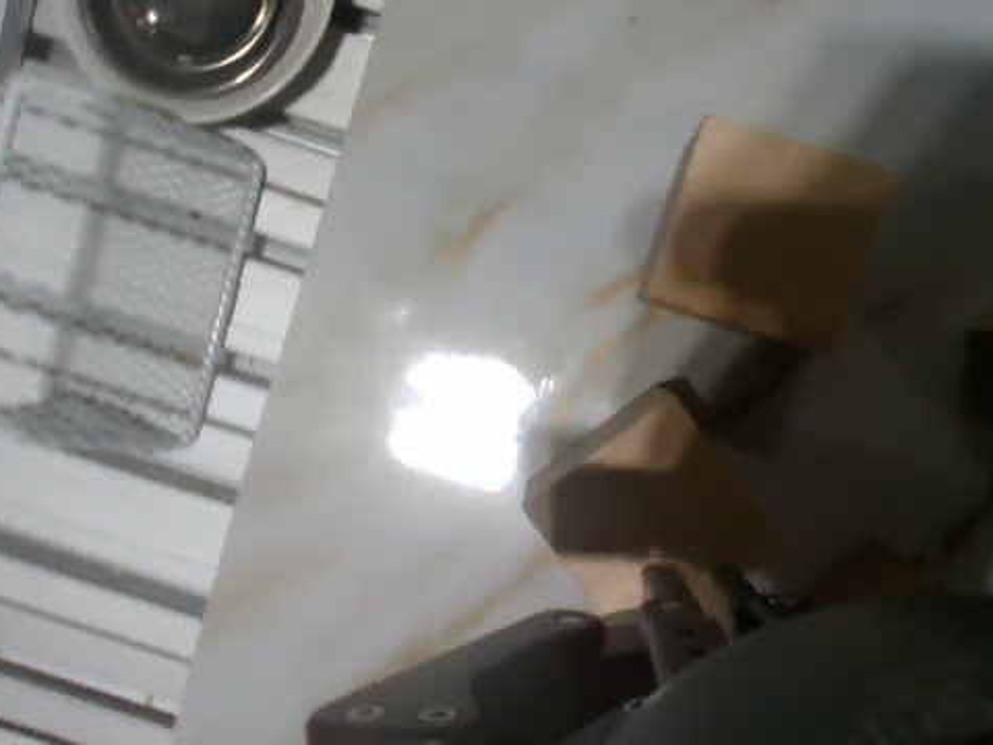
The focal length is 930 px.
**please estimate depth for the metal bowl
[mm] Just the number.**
338

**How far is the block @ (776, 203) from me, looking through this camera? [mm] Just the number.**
286

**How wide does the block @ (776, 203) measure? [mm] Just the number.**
62

